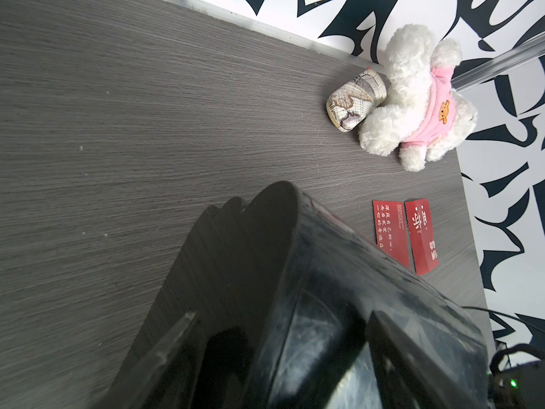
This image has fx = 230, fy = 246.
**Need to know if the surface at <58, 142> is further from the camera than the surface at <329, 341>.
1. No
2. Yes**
2.

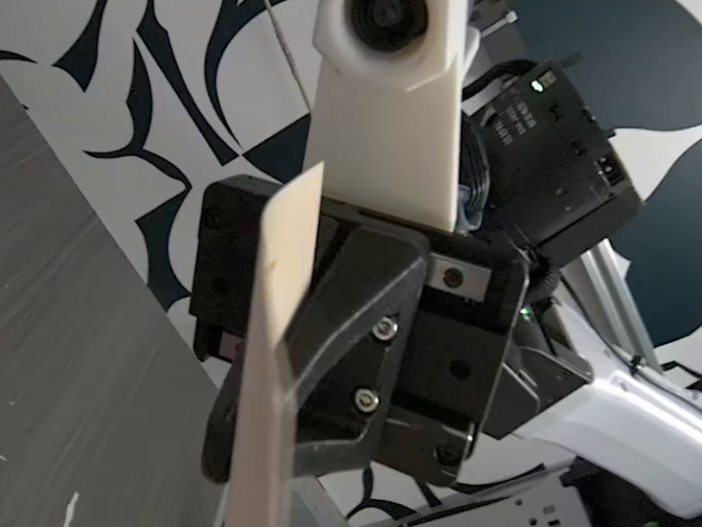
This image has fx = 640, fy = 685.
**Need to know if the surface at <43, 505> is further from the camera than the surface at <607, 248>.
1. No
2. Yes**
1.

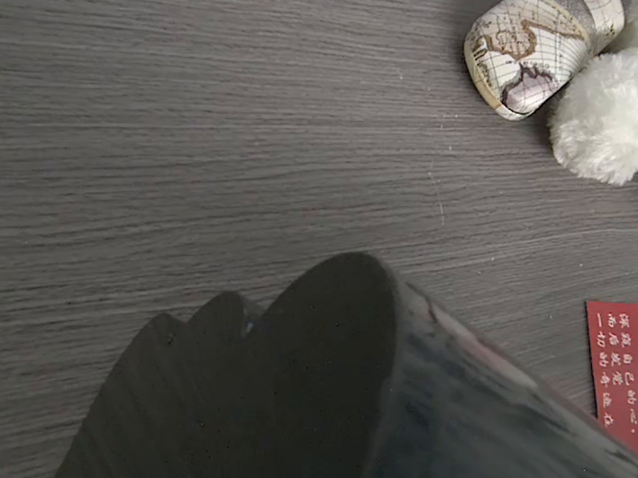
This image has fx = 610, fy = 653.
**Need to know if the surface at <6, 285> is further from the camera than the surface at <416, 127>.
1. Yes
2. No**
2.

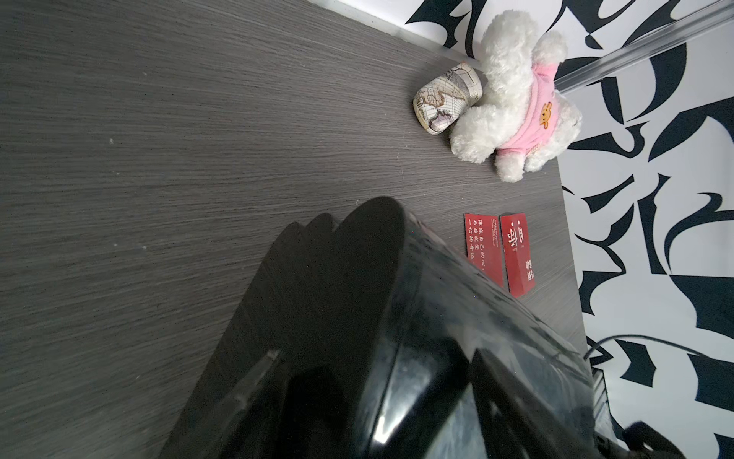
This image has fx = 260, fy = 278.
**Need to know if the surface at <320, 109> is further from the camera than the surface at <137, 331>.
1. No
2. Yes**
2.

